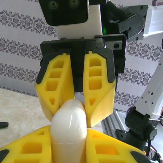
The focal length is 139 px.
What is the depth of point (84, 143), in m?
0.07
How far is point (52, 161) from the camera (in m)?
0.07
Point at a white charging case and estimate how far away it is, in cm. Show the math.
Pixel: (68, 121)
Opposite edges: (50, 133), (86, 133)
Size in the image = 86 - 50 = 36 px
Actual size ~ 2.0 cm
Distance from the camera = focal length * actual size / size in the image = 139 * 2.0 / 36 = 7.7 cm
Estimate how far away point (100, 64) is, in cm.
12.3
